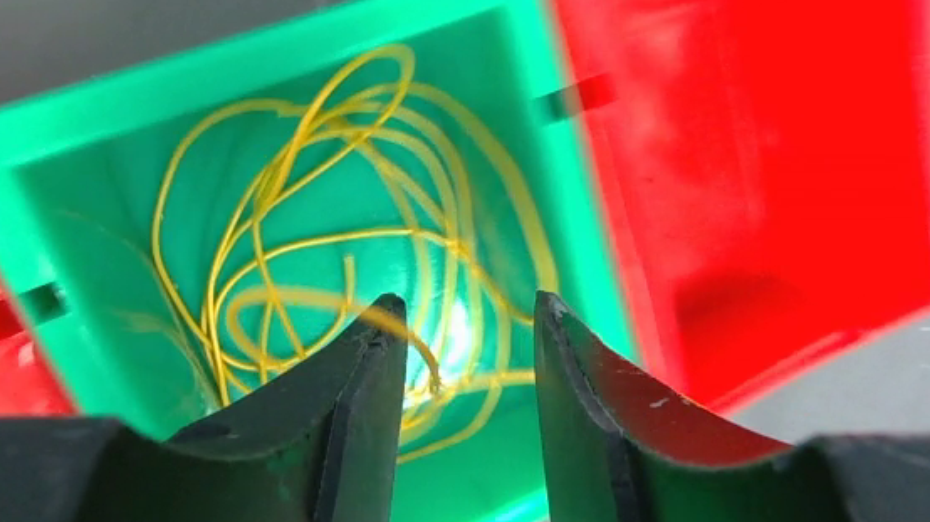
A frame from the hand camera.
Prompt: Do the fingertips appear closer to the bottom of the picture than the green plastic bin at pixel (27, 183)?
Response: yes

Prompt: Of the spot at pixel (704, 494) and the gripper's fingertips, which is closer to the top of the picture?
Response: the gripper's fingertips

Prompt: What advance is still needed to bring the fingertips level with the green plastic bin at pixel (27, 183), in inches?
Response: 0.2

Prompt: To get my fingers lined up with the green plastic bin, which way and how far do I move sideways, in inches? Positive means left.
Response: 3.4

